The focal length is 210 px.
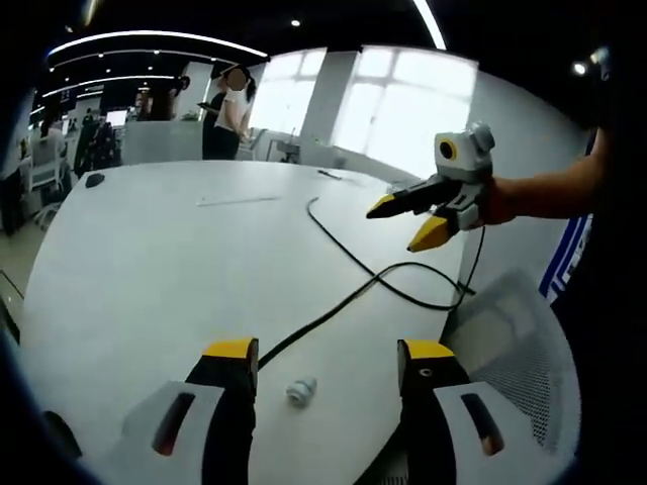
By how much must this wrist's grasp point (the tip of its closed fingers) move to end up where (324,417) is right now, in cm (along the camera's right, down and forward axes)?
(-0.7, 10.7, 4.2)

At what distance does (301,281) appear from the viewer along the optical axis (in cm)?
34.2

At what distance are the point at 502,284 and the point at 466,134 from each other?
0.271 metres

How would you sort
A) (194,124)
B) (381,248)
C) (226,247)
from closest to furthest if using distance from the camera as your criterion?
(226,247)
(381,248)
(194,124)

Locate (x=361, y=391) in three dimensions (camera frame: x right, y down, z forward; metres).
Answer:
(0.037, 0.161, 0.194)

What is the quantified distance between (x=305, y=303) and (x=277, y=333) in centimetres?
7.2

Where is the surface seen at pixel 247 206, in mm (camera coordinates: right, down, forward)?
(-217, -105, 544)

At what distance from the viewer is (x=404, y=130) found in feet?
7.399

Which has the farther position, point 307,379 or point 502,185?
point 502,185

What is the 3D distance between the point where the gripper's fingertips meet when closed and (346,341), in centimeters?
15.8

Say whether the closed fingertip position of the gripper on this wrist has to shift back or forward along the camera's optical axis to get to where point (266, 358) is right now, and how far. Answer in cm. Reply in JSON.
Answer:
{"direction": "forward", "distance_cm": 8.7}

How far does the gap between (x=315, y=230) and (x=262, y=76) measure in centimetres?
508.2

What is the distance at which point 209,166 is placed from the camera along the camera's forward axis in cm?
83.6

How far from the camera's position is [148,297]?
0.199 meters

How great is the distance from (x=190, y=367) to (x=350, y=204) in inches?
31.15

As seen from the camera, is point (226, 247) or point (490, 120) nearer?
point (226, 247)

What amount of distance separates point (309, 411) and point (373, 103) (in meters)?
3.133

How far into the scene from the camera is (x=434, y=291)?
0.431 m

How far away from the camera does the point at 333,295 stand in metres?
0.334

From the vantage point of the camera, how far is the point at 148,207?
1.236ft

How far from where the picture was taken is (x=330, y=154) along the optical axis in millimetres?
1973

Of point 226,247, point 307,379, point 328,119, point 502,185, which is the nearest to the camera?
point 307,379

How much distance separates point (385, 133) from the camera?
7.977ft

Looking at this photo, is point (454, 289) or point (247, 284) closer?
point (247, 284)

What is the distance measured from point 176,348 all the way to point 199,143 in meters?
1.093

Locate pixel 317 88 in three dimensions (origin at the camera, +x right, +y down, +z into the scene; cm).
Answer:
(-15.8, -259.9, 285.6)

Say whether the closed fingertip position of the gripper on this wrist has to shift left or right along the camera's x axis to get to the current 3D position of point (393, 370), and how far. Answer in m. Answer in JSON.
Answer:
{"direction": "right", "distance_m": 0.080}
